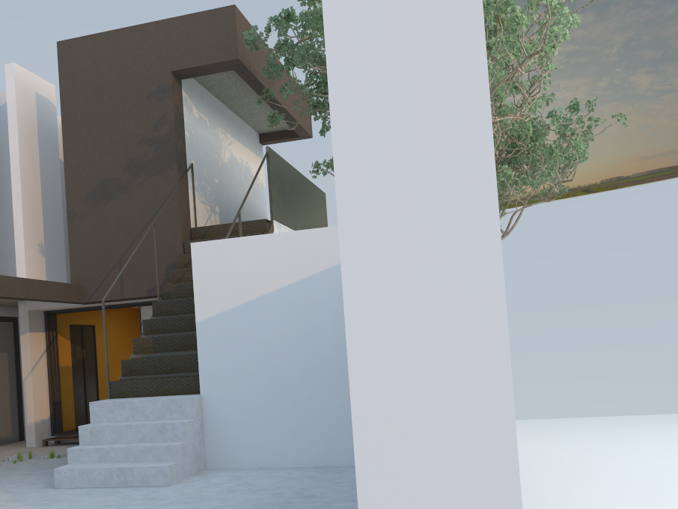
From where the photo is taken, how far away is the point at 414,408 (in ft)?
6.41

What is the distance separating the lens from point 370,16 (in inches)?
83.9

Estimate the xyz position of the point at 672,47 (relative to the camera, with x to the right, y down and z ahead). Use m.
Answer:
(8.37, -5.15, 17.40)

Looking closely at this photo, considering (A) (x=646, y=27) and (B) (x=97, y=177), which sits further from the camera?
(A) (x=646, y=27)

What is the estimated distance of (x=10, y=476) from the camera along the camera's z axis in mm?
6655

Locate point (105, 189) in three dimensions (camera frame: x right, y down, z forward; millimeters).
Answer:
(-3265, -907, 9334)

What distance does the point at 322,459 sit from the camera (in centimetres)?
604

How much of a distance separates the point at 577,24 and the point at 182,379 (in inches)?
254

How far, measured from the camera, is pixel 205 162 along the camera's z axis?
33.0 ft

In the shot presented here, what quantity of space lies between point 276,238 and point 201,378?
1.56 metres

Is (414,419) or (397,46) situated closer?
(414,419)

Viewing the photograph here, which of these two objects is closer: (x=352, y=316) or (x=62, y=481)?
(x=352, y=316)

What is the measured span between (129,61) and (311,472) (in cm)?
649

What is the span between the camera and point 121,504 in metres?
4.98

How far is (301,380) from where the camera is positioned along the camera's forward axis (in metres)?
6.17

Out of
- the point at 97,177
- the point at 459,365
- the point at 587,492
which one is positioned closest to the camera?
the point at 459,365

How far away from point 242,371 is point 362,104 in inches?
182

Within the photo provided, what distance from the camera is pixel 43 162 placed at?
419 inches

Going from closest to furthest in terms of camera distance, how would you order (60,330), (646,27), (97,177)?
(97,177)
(60,330)
(646,27)

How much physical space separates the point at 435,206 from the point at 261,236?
179 inches

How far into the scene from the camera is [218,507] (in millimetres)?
4669

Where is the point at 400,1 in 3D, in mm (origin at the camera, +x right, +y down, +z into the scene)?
(187, -764, 2112)

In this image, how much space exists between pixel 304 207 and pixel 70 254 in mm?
3671
